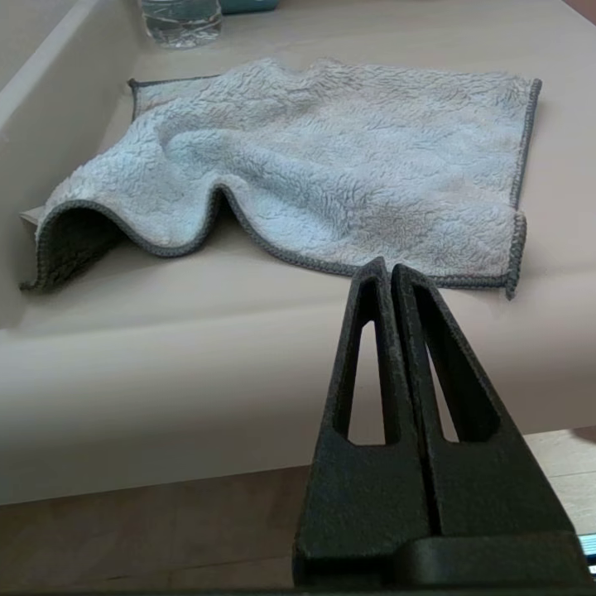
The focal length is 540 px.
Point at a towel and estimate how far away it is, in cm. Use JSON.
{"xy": [289, 127], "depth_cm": 31.9}
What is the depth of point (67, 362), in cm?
20.7
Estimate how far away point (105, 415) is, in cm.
20.4
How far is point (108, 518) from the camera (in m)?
0.952
